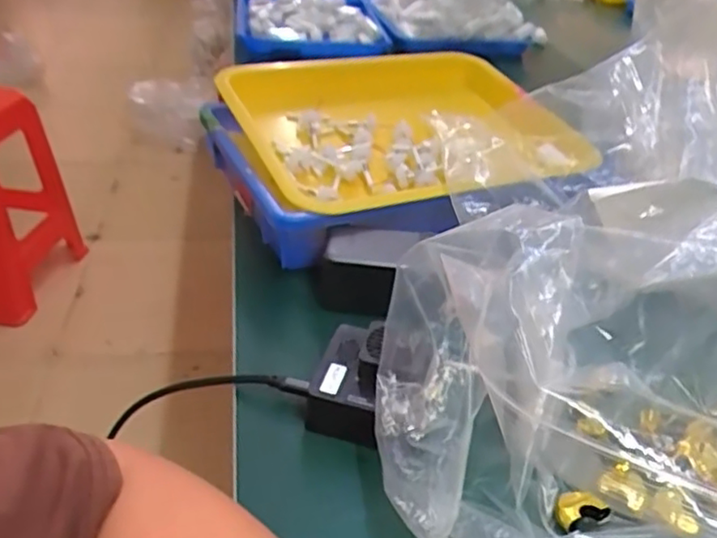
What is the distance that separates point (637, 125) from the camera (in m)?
0.547

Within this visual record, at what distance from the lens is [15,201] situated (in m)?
1.686

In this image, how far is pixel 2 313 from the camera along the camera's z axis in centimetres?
146.4

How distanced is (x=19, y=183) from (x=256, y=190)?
1.378 m

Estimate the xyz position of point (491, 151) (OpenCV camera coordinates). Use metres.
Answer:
(0.117, -0.103, 0.560)

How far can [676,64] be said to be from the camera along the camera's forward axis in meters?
0.523

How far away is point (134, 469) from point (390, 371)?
156 mm

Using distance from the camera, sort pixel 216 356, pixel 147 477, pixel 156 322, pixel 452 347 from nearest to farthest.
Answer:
pixel 147 477
pixel 452 347
pixel 216 356
pixel 156 322

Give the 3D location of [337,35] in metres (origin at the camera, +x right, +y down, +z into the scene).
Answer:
(-0.036, -0.397, 1.083)

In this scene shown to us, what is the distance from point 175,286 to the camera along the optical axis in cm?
181.0

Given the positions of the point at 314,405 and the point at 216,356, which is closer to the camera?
the point at 314,405

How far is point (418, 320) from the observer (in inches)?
14.62

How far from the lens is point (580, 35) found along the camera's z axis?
144.5 centimetres

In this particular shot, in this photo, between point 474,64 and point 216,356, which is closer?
point 474,64

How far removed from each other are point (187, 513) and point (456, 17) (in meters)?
0.938

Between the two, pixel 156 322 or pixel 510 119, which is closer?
pixel 510 119

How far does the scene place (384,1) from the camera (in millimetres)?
1258

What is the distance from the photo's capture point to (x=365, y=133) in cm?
61.9

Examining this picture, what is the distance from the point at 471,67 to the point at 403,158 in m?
0.198

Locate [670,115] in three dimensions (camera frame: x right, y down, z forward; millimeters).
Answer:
(266, -131, 543)

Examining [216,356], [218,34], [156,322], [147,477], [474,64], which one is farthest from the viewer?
[218,34]

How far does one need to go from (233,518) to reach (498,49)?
100.5 cm

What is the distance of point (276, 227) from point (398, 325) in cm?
17.3
